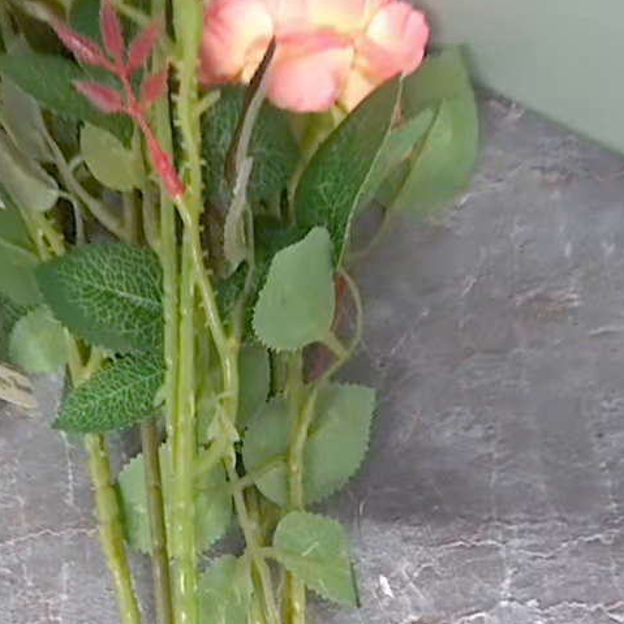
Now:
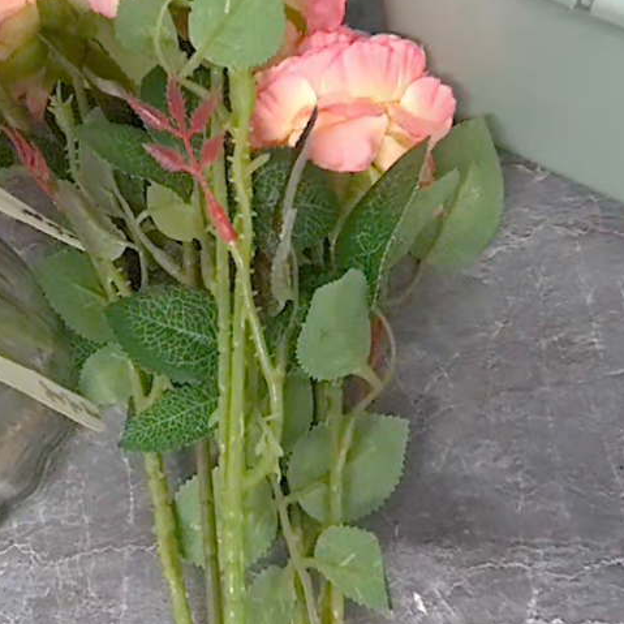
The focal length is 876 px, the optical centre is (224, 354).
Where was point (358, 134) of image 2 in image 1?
[321, 69]
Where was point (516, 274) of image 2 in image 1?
[489, 223]
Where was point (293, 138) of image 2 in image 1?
[247, 73]
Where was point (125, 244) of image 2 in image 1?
[57, 193]
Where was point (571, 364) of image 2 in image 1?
[548, 322]
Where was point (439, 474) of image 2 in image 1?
[407, 446]
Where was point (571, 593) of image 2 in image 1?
[547, 572]
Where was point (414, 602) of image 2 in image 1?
[380, 585]
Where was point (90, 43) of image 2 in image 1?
out of view
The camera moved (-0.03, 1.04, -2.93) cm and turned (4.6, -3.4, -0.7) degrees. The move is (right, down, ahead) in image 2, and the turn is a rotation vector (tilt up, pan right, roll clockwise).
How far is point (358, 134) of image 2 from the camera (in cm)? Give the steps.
Same point in image 1: (321, 69)
Lens distortion: small, but non-square pixels can throw off triangulation
Depth ≈ 26.5 cm
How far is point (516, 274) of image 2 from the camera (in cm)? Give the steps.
Same point in image 1: (489, 223)
Lens distortion: small, but non-square pixels can throw off triangulation
Depth ≈ 30.4 cm
